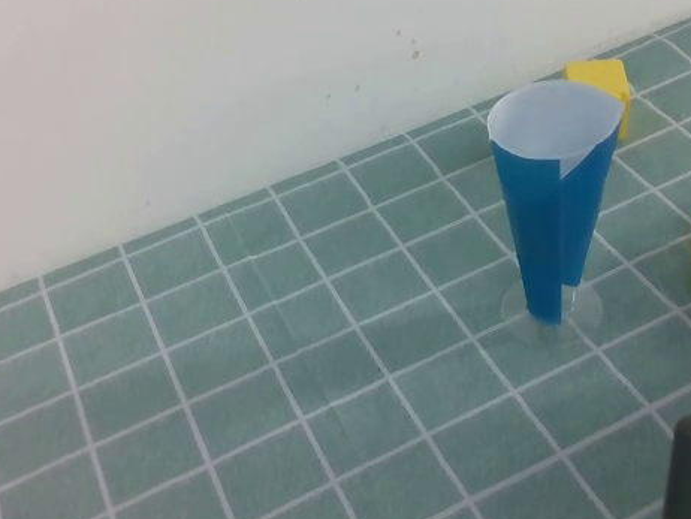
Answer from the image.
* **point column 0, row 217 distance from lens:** 541 mm
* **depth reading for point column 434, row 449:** 433 mm
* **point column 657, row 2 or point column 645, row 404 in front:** Point column 645, row 404
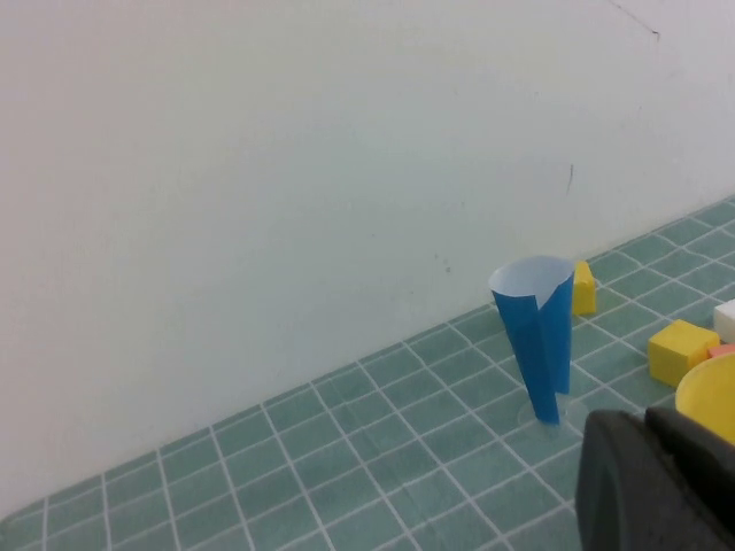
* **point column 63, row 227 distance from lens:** 544 mm
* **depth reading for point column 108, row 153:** 538 mm
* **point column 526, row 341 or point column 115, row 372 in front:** Point column 526, row 341
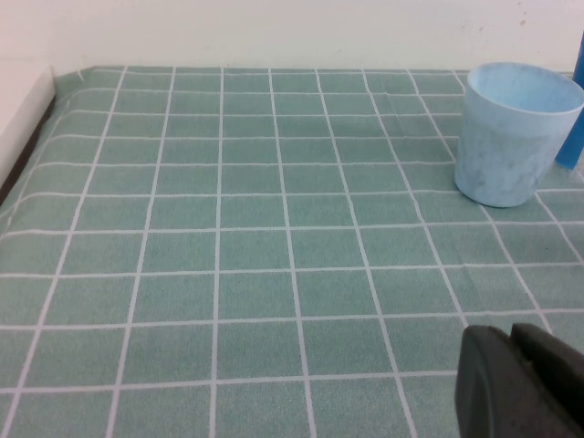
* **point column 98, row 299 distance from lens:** 329 mm
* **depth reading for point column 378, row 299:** 341 mm
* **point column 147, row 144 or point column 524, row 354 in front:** Point column 524, row 354
